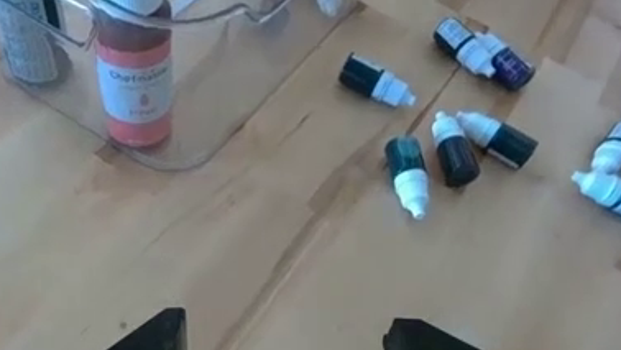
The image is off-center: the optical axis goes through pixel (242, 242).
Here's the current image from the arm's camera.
Q: How is the pink-labelled bottle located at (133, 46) positioned relative to the camera? Give its x, y, z in centimeters, where the axes are x right, y up, z backward.
A: (-4.7, 8.4, -22.8)
Q: Tell me the x, y and z of the white label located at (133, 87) as seen from the camera, in centimeters, with x right, y up, z backward.
A: (-5.1, 7.2, -25.0)
